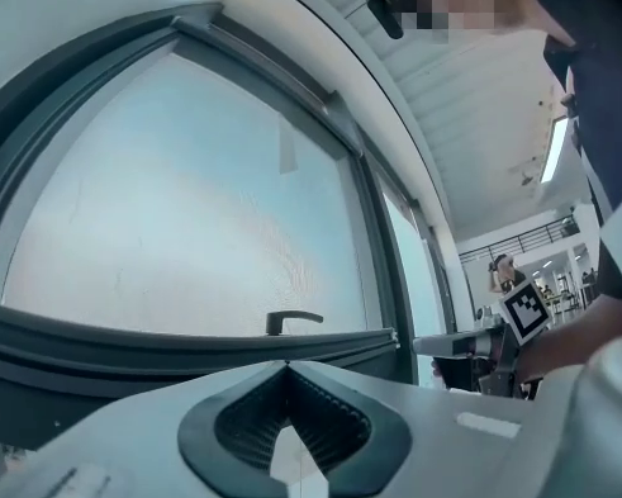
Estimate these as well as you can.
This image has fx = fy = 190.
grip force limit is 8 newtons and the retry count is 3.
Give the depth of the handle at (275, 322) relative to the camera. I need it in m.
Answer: 0.285 m from the camera.
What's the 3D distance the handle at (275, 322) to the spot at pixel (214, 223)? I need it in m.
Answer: They're about 0.194 m apart.
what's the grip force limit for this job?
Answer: the grip force limit is 8 newtons.
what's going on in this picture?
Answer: a wide-angle gripper view shows a big frosted window with a dark frame and handle, with someone holding a device with a black and white square marker on the right and a large indoor space behind.
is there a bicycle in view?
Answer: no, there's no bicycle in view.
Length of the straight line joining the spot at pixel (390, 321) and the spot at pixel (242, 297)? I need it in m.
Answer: ~0.438 m
